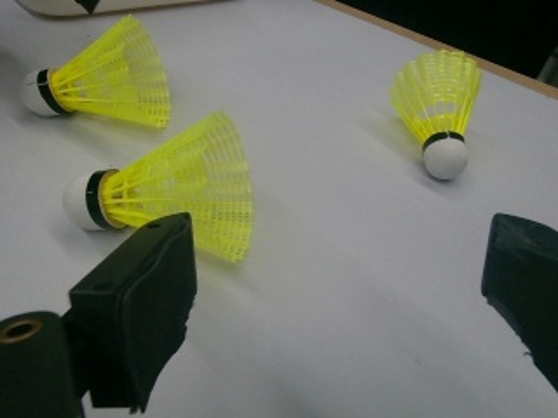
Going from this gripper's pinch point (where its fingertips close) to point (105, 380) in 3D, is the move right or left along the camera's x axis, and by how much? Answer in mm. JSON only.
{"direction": "left", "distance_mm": 47}

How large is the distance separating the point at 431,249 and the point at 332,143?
0.330ft

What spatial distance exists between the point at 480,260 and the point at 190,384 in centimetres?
15.1

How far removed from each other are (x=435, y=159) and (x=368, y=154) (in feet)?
0.14

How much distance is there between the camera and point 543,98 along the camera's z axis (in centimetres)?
35.3

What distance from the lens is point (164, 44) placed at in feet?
1.14

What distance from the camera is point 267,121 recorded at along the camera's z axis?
0.27 metres

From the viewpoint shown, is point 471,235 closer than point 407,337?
No

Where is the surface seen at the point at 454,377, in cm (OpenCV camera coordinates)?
(6.9, 6.7, 14.4)

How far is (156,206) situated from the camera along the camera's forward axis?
166 millimetres

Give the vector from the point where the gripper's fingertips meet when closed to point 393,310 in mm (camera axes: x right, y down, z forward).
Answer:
(34, 39, 53)

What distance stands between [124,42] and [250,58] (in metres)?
0.14

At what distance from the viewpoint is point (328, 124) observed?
27.4 centimetres

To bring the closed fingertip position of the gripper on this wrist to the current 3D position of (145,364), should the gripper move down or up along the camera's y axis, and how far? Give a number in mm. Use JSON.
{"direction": "down", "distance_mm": 22}

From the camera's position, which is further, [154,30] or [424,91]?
[154,30]

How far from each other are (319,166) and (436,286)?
0.10 meters

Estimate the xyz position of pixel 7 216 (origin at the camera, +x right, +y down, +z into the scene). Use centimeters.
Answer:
(-12.6, 0.4, 18.5)

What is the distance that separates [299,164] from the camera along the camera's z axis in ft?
0.77

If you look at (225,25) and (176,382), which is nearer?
(176,382)

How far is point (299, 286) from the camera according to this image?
170 millimetres

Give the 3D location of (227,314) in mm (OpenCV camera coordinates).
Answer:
(-21, 43, 157)

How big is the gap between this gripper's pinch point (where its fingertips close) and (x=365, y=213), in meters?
0.10

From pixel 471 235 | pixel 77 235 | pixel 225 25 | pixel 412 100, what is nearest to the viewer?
pixel 77 235

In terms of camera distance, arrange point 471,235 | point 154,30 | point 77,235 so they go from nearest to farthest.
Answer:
point 77,235
point 471,235
point 154,30

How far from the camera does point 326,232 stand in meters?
0.20

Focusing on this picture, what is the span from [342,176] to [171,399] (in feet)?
0.50

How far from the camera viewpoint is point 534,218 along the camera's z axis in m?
0.22
